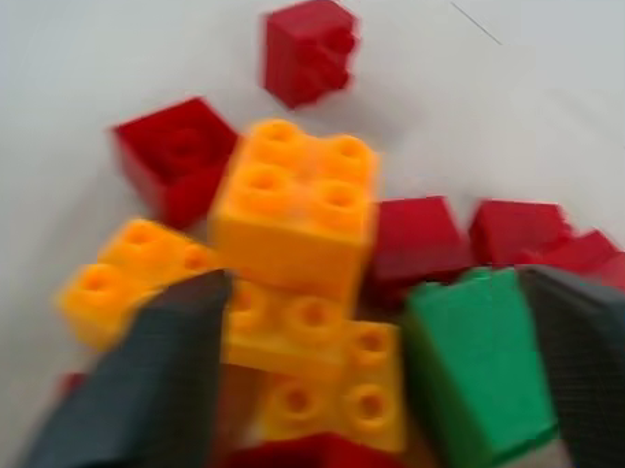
A straight line from the stacked yellow brick near (295, 210) to pixel (213, 368) would be 4.0 cm long.
The depth of the stacked yellow brick near (295, 210) is 11.3 cm.
Along the optical axis, pixel (321, 119) is offset behind the green block near (479, 368) by 8.8 cm.
The vector from pixel (172, 273) to the green block near (479, 368) has a length of 7.6 cm.
The image puts pixel (355, 247) at a depth of 11.0 cm.
The depth offset of pixel (125, 130) relative to pixel (213, 368) is 7.4 cm.
Looking through the camera, pixel (272, 439) is about 11.6 cm away.
